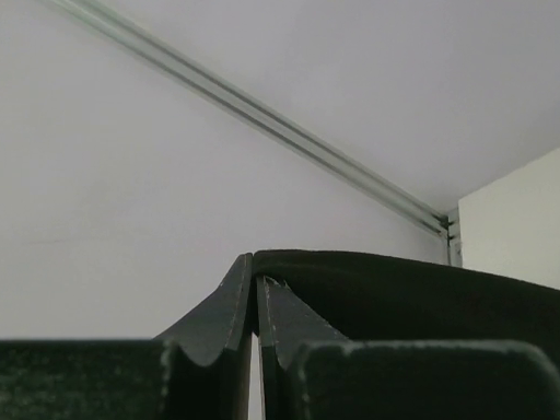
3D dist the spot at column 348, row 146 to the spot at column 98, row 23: 16.2 inches
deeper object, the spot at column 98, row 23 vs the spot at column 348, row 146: The spot at column 348, row 146
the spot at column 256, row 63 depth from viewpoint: 23.9 inches
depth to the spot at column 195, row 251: 20.5 inches
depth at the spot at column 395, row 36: 21.3 inches
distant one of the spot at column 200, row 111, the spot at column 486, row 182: The spot at column 486, row 182
